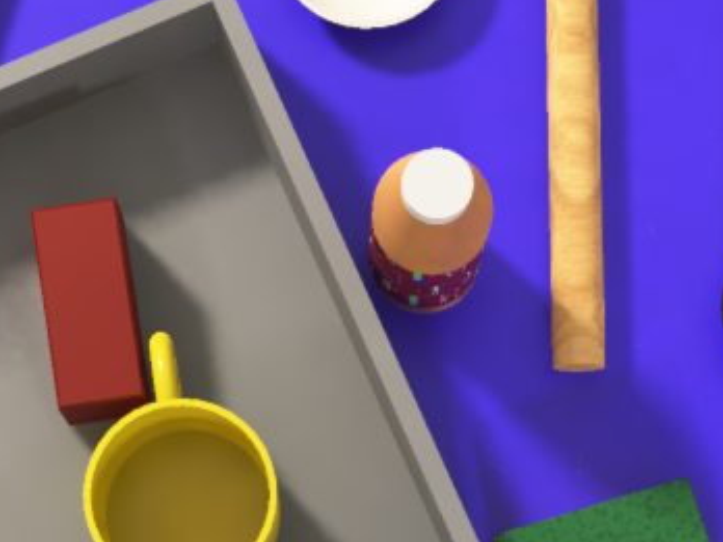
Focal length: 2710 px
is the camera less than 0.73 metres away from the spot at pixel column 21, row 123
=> No
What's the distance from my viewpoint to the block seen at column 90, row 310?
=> 1.23 metres
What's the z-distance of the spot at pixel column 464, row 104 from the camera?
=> 1.32 metres
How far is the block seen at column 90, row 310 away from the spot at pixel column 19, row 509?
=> 0.11 metres
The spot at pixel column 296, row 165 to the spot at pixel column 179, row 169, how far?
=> 0.09 metres
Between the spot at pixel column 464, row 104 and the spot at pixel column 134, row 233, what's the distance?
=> 0.17 metres
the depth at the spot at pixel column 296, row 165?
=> 1.23 metres
